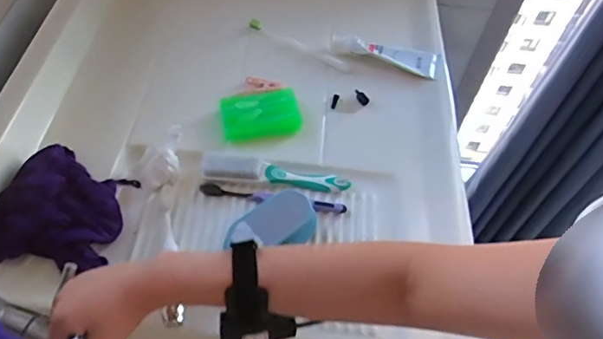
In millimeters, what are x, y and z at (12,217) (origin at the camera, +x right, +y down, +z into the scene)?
(-320, 53, 531)

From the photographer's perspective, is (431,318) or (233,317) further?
(233,317)

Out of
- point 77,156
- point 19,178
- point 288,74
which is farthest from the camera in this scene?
point 288,74

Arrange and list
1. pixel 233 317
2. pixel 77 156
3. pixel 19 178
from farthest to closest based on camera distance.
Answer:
pixel 77 156
pixel 19 178
pixel 233 317

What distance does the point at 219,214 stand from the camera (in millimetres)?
615

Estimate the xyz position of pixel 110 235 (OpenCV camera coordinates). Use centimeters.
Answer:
(-22.3, 7.6, 57.0)

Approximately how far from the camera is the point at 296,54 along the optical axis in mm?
762

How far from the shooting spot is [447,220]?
0.634 meters

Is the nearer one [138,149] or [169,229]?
[169,229]

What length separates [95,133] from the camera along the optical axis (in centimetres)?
67.1

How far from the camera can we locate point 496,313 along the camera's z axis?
36.8cm

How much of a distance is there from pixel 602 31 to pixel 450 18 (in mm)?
293

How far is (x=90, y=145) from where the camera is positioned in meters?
0.656

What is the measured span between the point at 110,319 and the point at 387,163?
393 mm

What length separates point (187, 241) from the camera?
0.590 m

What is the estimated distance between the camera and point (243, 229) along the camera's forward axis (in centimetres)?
54.3

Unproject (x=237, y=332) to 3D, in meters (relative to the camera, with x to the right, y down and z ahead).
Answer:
(-0.059, 0.145, 0.460)

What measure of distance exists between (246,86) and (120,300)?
0.394m

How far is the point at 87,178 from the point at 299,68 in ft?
1.130

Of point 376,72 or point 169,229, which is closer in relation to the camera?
point 169,229

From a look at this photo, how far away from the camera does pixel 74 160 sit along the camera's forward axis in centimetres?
61.2

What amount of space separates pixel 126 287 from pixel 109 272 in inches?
0.89

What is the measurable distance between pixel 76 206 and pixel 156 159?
0.109 metres
